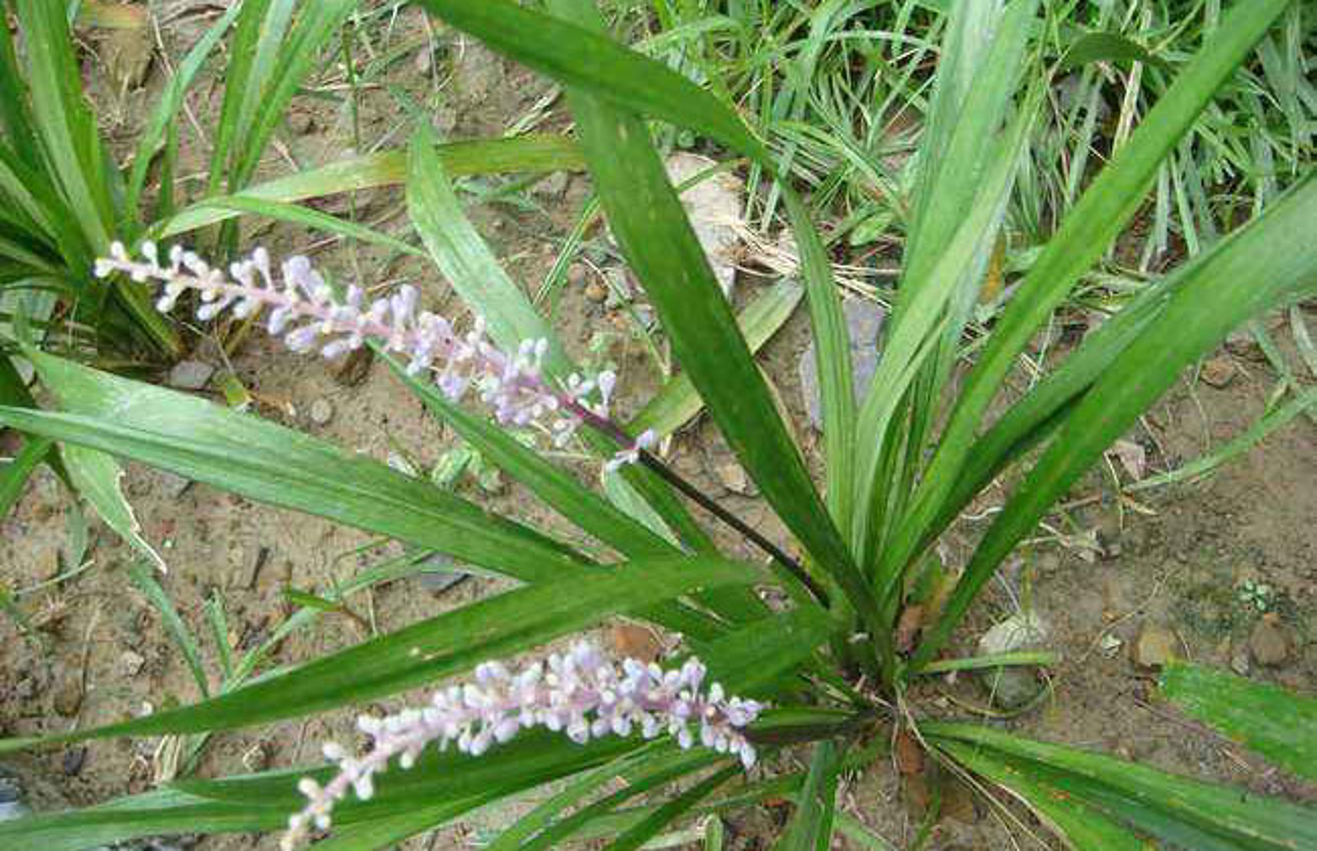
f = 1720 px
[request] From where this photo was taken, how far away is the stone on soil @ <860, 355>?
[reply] 506 mm.
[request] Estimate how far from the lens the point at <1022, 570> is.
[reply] 469 mm.
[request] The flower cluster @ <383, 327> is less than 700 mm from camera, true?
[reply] Yes.
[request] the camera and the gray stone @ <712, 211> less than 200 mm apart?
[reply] No.
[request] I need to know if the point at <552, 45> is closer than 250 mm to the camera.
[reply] No.
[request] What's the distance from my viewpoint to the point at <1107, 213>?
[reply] 364 mm.
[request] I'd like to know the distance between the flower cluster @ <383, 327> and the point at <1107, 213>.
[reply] 156 mm.
